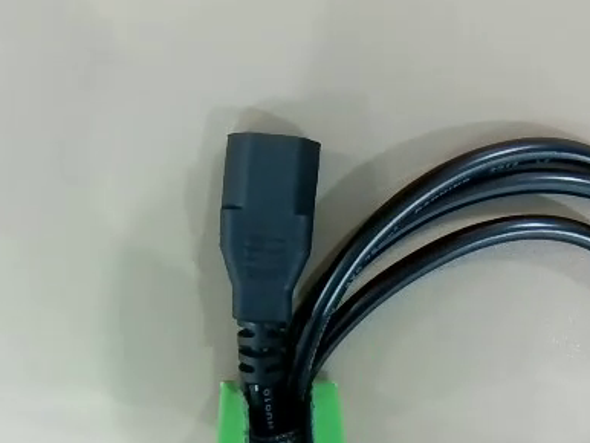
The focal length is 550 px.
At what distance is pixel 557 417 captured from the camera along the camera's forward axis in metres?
0.158

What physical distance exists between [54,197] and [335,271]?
0.263 feet

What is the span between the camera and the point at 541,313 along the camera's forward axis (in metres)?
0.151

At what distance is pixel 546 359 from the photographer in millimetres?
154

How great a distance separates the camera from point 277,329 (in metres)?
0.131

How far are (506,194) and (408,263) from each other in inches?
1.27

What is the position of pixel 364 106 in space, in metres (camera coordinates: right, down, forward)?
(0.018, -0.030, 0.140)

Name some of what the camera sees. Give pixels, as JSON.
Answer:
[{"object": "cable", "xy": [506, 239]}]

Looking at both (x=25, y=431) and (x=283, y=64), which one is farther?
(x=25, y=431)

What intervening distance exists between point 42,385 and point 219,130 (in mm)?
97

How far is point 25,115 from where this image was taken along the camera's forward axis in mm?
140

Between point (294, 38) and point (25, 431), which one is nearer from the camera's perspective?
point (294, 38)

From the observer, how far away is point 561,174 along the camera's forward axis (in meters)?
0.137

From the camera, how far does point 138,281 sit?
0.489 ft

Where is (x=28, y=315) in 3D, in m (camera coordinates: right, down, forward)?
(-0.080, 0.027, 0.151)

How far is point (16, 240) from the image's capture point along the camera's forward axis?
0.147 m

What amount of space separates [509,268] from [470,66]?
2.24 inches
